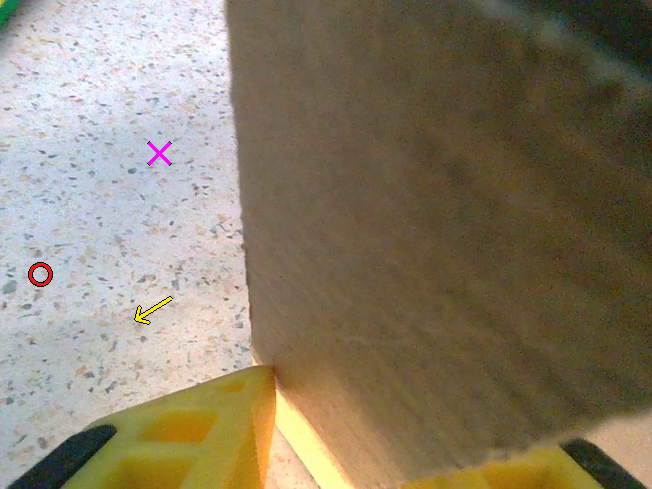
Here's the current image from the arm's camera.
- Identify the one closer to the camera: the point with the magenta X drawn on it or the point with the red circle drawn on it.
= point with the red circle drawn on it
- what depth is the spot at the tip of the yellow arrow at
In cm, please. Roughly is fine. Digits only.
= 14
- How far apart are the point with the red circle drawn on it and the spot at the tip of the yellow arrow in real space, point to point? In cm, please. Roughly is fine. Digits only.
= 4
